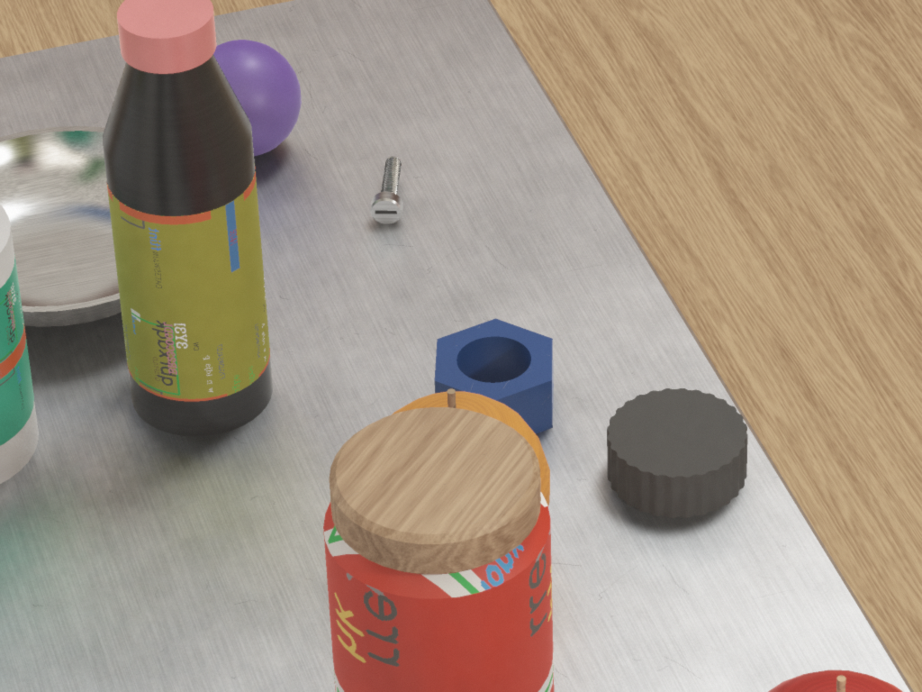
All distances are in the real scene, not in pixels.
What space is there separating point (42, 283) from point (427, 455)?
270 millimetres

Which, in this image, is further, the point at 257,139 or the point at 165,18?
the point at 257,139

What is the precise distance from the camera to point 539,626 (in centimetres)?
102.7

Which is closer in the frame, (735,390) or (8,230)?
(8,230)

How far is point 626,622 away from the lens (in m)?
1.10

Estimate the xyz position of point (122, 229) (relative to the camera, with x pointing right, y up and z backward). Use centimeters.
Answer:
(-10.8, 3.7, -113.8)

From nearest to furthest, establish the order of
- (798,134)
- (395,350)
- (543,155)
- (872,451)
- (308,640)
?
(308,640) → (395,350) → (543,155) → (872,451) → (798,134)

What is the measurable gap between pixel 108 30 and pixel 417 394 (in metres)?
1.65

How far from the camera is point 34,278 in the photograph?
4.084 feet

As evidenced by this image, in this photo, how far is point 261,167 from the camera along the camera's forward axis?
1301 mm

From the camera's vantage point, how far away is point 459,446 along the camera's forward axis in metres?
1.02

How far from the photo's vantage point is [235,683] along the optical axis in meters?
1.08

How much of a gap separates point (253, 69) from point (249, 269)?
0.15 metres

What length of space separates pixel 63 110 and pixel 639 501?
315 millimetres

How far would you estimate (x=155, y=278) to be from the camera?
3.745 feet

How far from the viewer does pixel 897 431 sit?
7.800 feet

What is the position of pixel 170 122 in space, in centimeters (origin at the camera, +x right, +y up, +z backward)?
(-9.1, 7.0, -111.0)
